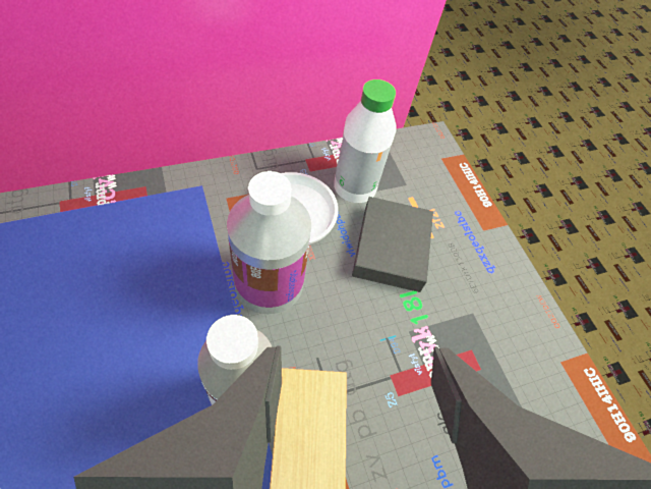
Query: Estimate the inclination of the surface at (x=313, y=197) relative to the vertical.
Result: 89°.
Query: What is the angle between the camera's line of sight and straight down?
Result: 33°.
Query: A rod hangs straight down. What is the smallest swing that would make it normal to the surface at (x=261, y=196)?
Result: 1°.
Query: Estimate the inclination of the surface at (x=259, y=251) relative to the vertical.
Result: 35°.
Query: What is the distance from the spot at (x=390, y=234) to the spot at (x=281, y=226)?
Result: 16 centimetres.
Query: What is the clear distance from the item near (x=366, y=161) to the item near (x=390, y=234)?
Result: 1 centimetre.
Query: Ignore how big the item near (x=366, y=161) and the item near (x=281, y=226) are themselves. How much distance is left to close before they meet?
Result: 10 centimetres.
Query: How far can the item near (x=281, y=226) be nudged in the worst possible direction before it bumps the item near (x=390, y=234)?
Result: 5 centimetres.
